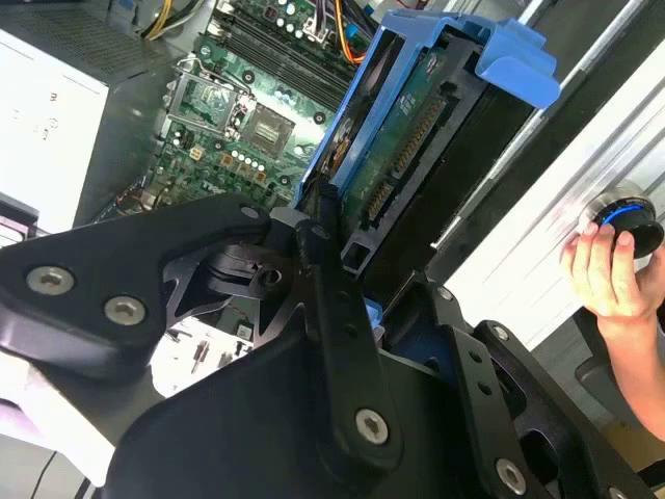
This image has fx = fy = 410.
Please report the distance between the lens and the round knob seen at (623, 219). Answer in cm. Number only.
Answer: 42.0
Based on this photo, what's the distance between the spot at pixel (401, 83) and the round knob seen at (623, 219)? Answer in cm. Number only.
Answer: 40.5
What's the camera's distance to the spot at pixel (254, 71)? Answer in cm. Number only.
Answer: 37.4
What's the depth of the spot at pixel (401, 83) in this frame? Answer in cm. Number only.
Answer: 12.8
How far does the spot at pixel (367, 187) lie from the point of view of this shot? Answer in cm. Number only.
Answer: 12.4
